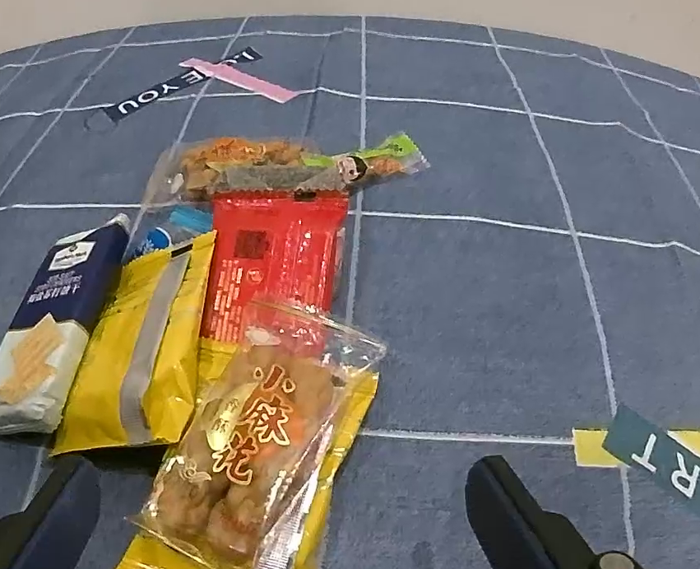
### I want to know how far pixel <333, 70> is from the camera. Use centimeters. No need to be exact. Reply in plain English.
Pixel <333, 70> lies at roughly 38 centimeters from the camera.

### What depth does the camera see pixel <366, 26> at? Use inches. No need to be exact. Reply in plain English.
The depth of pixel <366, 26> is 17 inches.

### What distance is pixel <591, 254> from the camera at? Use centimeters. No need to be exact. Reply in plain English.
Looking through the camera, pixel <591, 254> is about 26 centimeters away.

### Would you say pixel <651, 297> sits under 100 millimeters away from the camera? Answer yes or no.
no

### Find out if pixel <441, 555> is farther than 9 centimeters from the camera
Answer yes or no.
yes

